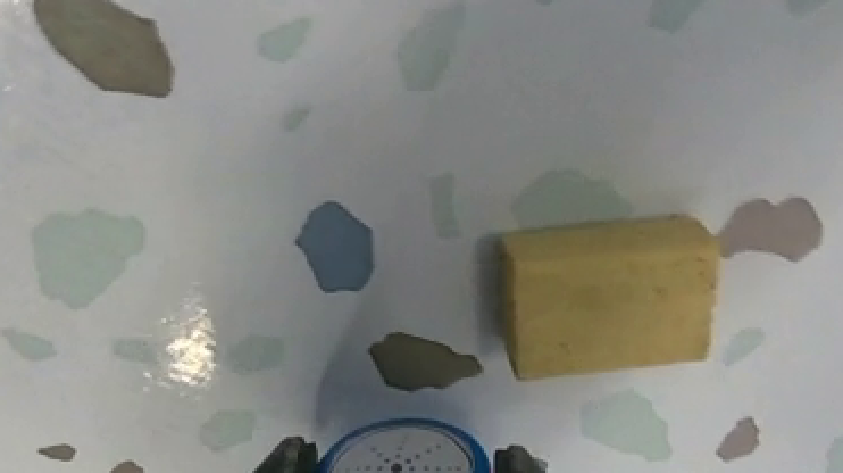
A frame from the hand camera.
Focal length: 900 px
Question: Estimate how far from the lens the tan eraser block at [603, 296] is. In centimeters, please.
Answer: 13.9 cm.

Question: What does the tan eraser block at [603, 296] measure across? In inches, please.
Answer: 1.3 in.

